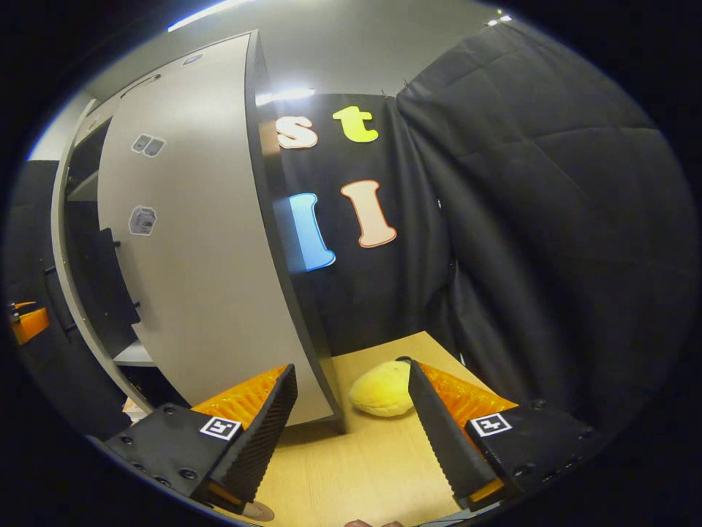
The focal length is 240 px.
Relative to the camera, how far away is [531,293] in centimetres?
61.1

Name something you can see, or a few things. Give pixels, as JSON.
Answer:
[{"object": "wooden table", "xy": [364, 476]}, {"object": "small round disc", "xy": [258, 511]}]

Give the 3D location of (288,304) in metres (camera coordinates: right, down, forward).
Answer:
(-0.082, 0.060, 0.296)

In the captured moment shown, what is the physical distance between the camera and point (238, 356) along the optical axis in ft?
0.936

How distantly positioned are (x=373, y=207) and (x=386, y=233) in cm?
13.8

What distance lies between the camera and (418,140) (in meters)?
0.963

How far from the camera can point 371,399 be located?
45.5 centimetres

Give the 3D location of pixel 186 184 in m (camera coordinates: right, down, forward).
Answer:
(-0.207, -0.114, 0.224)

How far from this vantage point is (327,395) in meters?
0.345

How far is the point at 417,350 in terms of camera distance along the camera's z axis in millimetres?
747

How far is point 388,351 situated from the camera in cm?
78.3

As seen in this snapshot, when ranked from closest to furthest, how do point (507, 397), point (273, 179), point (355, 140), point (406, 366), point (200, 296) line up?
point (200, 296), point (273, 179), point (406, 366), point (507, 397), point (355, 140)

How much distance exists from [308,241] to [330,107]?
831 millimetres

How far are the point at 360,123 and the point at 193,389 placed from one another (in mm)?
1300

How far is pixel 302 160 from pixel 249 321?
2.604ft

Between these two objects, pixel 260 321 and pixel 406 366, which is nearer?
pixel 260 321

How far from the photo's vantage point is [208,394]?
11.27 inches

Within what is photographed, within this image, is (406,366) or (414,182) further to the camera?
(414,182)
